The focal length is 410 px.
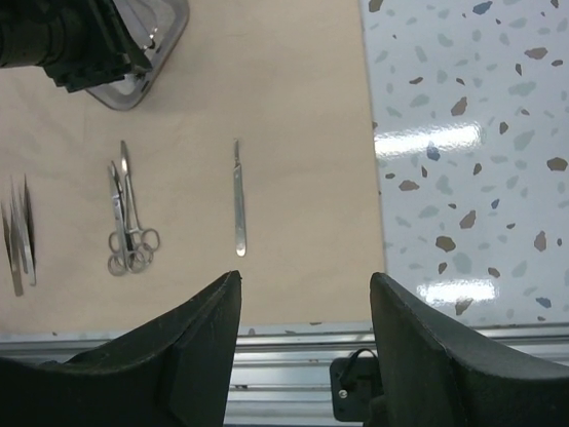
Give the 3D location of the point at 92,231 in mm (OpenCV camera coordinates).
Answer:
(-245, 23, 529)

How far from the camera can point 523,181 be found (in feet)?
1.315

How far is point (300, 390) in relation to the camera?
462 mm

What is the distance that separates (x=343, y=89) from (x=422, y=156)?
0.113 metres

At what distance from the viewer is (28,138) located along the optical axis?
0.553 m

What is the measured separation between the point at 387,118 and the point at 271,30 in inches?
6.56

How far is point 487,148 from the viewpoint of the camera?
0.410m

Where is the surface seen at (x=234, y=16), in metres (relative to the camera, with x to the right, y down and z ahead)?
(-0.057, -0.226, 0.478)

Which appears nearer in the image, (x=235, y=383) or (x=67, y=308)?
(x=235, y=383)

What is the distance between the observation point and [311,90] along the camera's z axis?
45.5 centimetres

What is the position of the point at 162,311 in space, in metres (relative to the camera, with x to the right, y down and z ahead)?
(-0.151, 0.122, 0.505)

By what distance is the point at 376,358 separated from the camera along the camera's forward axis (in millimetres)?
437

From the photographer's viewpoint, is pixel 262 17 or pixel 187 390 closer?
pixel 187 390

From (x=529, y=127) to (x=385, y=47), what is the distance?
0.562 ft

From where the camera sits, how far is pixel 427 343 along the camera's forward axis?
78mm

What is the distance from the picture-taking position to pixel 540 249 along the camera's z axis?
0.397m

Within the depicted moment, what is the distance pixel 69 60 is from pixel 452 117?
0.374 m

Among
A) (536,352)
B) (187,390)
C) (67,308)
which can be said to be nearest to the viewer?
(187,390)

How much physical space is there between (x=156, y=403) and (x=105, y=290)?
50.8 centimetres

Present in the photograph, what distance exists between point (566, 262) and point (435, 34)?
0.893ft

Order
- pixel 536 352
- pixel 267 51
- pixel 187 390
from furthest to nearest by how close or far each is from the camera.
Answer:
pixel 267 51 → pixel 536 352 → pixel 187 390

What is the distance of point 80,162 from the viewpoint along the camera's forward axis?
532mm

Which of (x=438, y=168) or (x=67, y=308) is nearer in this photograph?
(x=438, y=168)
